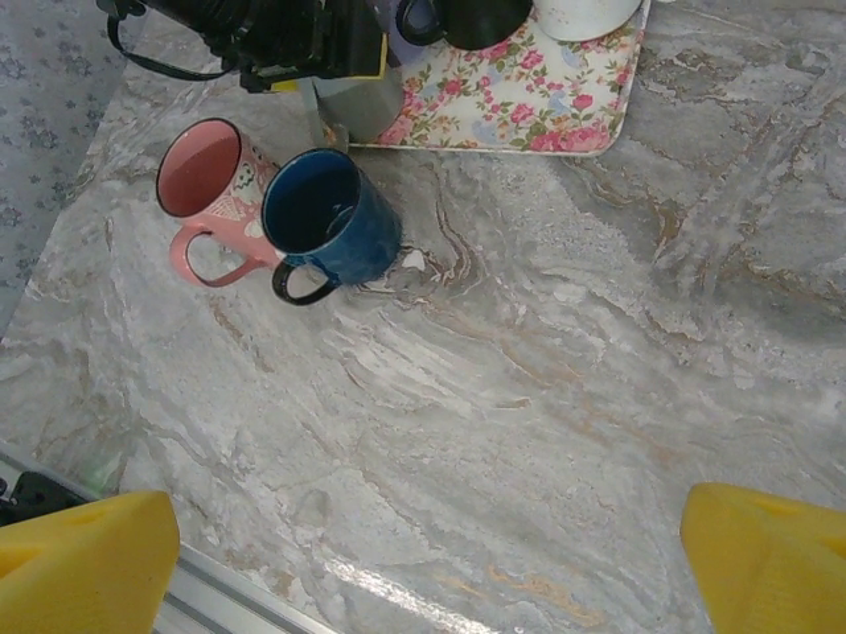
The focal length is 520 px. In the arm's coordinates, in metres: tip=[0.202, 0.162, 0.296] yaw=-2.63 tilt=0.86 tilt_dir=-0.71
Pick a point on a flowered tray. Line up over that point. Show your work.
Flowered tray: at (533, 93)
Spot straight below the gripper: (592, 504)
Error right in the image ≈ -0.006 m
Error up in the image ≈ 0.331 m
Image right, in the arm's axes = (cos(yaw), sin(yaw)) = (cos(-2.63), sin(-2.63)) = (-0.872, -0.490)
Image up, in the arm's axes = (-sin(yaw), cos(yaw)) = (0.490, -0.872)
Move = error right · image right + error up · image up = -0.006 · (-0.872, -0.490) + 0.331 · (0.490, -0.872) = (0.167, -0.286) m
Target = tip + move = (0.202, 0.162) + (0.167, -0.286) = (0.369, -0.124) m
Length of the move = √(0.167² + (-0.286)²) = 0.331 m
Lined up before the move (within 0.02 m)? 0.331 ≥ 0.02, so no
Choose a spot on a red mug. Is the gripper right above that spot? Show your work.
Red mug: at (213, 178)
Spot straight below the gripper: (592, 504)
Error right in the image ≈ -0.276 m
Error up in the image ≈ 0.276 m
Image right, in the arm's axes = (cos(yaw), sin(yaw)) = (cos(-2.63), sin(-2.63)) = (-0.872, -0.490)
Image up, in the arm's axes = (-sin(yaw), cos(yaw)) = (0.490, -0.872)
Move = error right · image right + error up · image up = -0.276 · (-0.872, -0.490) + 0.276 · (0.490, -0.872) = (0.376, -0.105) m
Target = tip + move = (0.202, 0.162) + (0.376, -0.105) = (0.578, 0.057) m
Length of the move = √(0.376² + (-0.105)²) = 0.390 m
Lined up (within 0.02 m)? 0.390 ≥ 0.02, so no
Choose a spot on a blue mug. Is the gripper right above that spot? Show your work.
Blue mug: at (327, 218)
Spot straight below the gripper: (592, 504)
Error right in the image ≈ -0.198 m
Error up in the image ≈ 0.249 m
Image right, in the arm's axes = (cos(yaw), sin(yaw)) = (cos(-2.63), sin(-2.63)) = (-0.872, -0.490)
Image up, in the arm's axes = (-sin(yaw), cos(yaw)) = (0.490, -0.872)
Move = error right · image right + error up · image up = -0.198 · (-0.872, -0.490) + 0.249 · (0.490, -0.872) = (0.295, -0.120) m
Target = tip + move = (0.202, 0.162) + (0.295, -0.120) = (0.497, 0.042) m
Length of the move = √(0.295² + (-0.120)²) = 0.318 m
Lined up (within 0.02 m)? 0.318 ≥ 0.02, so no
